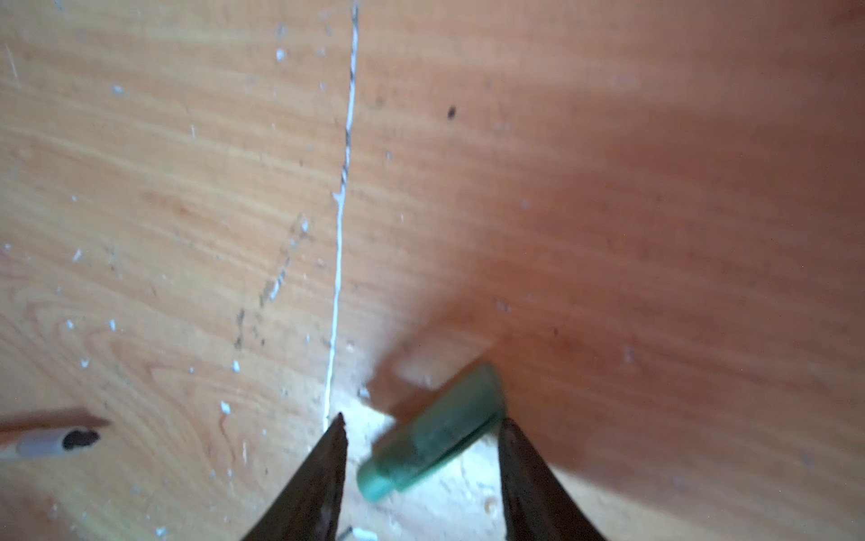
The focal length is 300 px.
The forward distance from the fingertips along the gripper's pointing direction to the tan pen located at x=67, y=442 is 0.025 m.
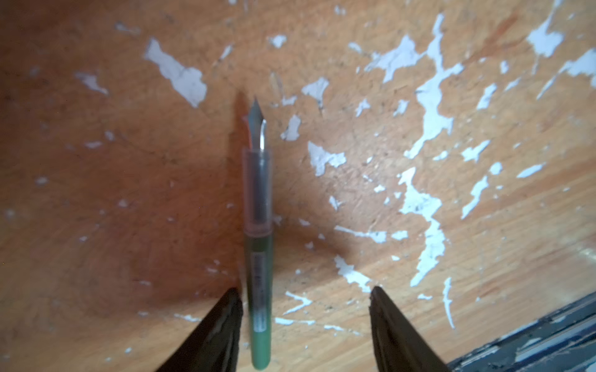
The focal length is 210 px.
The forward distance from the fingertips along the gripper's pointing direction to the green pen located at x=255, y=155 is 0.008 m.
